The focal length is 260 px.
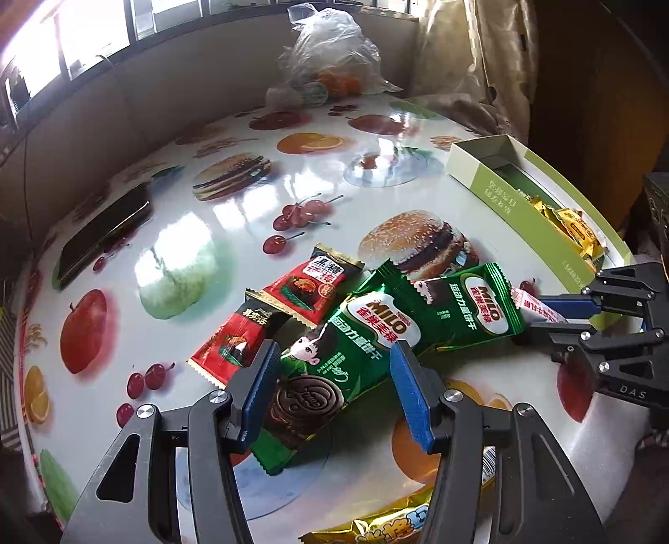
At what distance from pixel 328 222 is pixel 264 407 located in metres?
0.153

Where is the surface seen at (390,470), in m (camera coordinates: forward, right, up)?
(0.107, 0.031, -0.101)

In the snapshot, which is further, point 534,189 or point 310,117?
point 310,117

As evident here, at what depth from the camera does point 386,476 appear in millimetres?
105

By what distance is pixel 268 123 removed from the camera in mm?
331

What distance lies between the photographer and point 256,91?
38.9 centimetres

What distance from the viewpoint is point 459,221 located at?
0.205 m

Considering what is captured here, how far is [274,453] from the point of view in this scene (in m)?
0.102

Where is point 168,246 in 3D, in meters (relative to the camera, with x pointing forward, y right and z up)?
(0.195, -0.147, 0.031)

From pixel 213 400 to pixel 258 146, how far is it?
1.002 feet

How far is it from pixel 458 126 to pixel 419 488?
46.3 centimetres

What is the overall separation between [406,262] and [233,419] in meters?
0.152

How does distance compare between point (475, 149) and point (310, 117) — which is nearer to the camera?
point (475, 149)

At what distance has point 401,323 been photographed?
5.14 inches

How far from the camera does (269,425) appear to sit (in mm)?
106

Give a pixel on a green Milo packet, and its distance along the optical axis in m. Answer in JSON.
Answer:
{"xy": [334, 368], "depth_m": 0.119}

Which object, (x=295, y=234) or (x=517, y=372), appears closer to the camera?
(x=517, y=372)

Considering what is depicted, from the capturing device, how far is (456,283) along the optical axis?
149 mm

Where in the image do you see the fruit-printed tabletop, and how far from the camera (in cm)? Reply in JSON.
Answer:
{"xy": [234, 260], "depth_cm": 18.4}
